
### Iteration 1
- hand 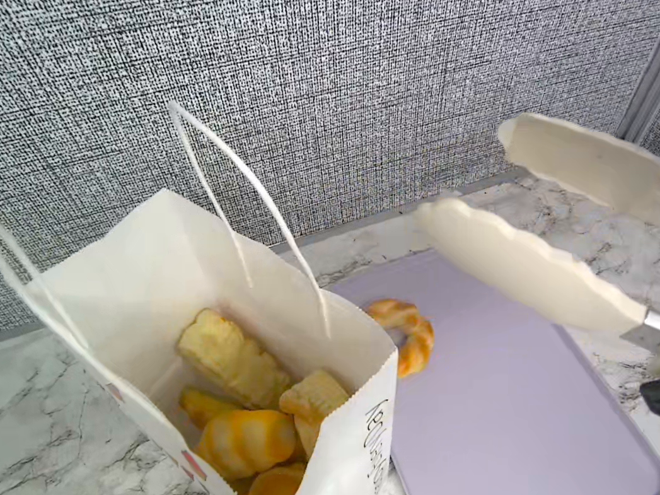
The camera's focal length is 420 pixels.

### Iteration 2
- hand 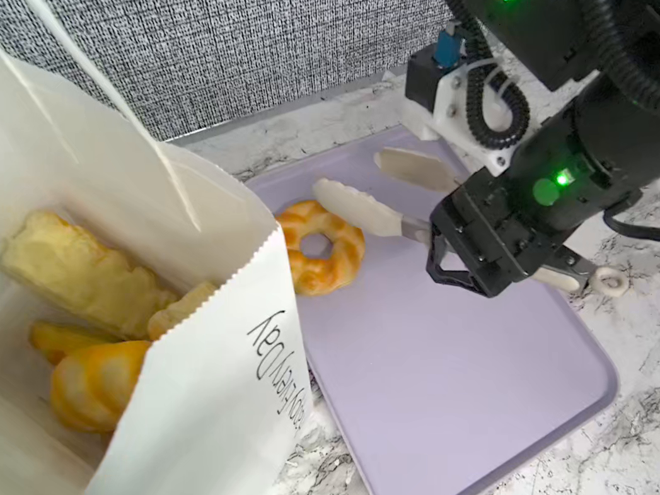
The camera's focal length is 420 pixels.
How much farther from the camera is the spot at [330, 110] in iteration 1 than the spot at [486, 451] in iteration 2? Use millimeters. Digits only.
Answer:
232
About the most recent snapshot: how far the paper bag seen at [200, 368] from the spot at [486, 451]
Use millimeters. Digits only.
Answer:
309
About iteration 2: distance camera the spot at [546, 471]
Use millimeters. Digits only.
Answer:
346
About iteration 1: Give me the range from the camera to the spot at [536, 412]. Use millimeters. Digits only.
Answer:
454
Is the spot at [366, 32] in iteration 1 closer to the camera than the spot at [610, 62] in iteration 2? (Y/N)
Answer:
N
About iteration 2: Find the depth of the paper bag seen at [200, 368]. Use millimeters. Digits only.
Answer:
144
